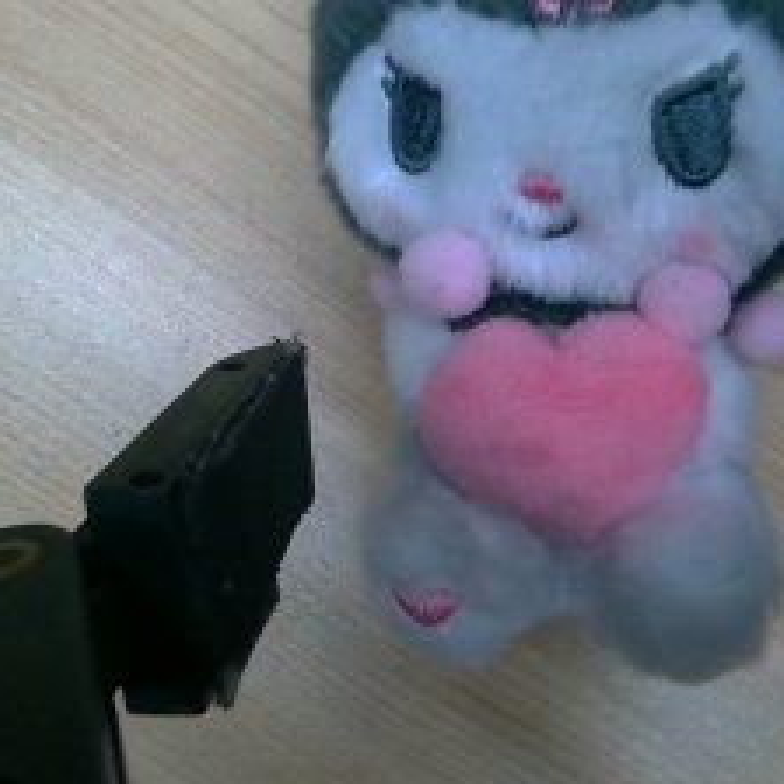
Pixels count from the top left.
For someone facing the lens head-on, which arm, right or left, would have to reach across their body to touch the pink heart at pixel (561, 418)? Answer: right
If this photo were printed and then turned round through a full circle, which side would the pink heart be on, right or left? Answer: right
